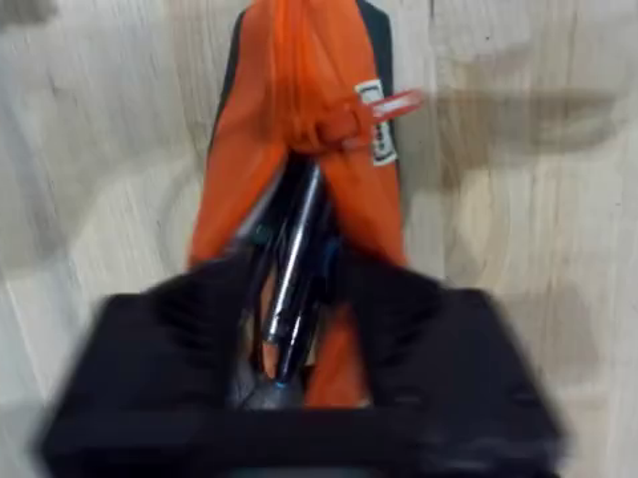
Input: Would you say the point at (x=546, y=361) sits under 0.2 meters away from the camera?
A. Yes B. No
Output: B
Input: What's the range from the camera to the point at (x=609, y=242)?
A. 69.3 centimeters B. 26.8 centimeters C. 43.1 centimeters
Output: B
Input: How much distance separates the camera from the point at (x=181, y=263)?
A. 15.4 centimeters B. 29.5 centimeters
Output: B
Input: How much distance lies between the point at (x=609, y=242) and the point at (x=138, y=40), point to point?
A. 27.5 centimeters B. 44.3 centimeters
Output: A
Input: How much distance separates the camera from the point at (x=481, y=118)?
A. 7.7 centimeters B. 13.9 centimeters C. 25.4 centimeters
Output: C
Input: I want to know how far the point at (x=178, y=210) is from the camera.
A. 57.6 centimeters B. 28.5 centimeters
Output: B
